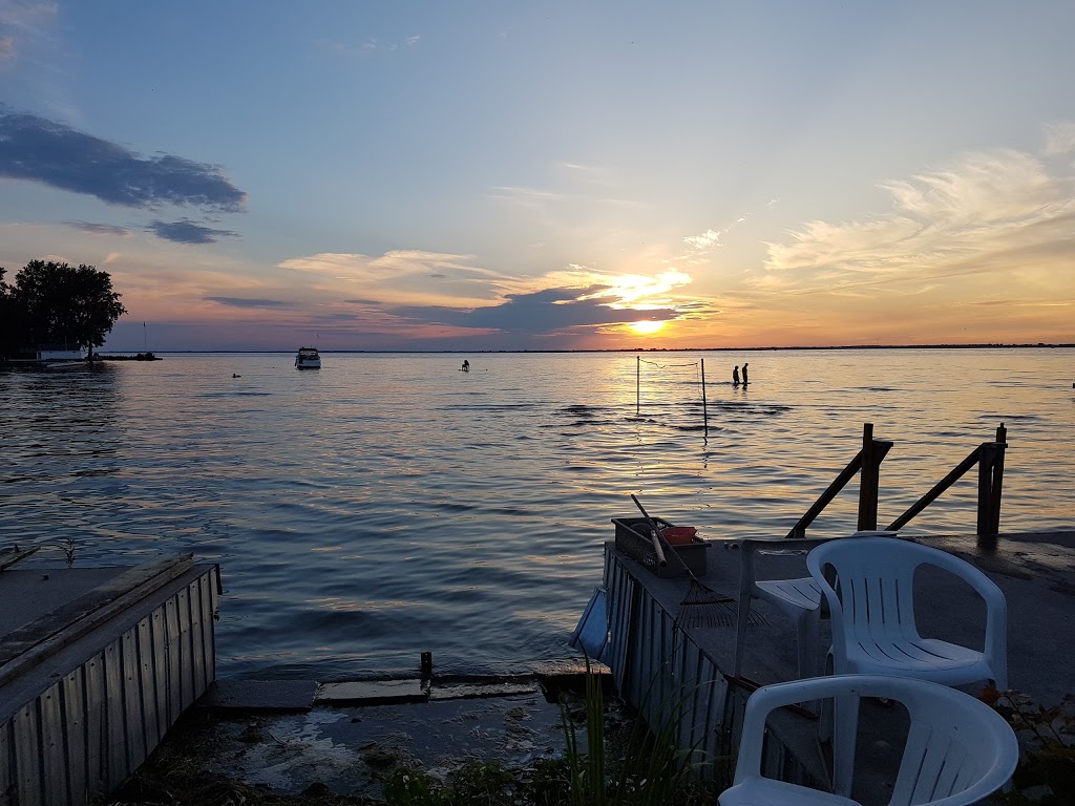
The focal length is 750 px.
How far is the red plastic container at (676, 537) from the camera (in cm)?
733.6
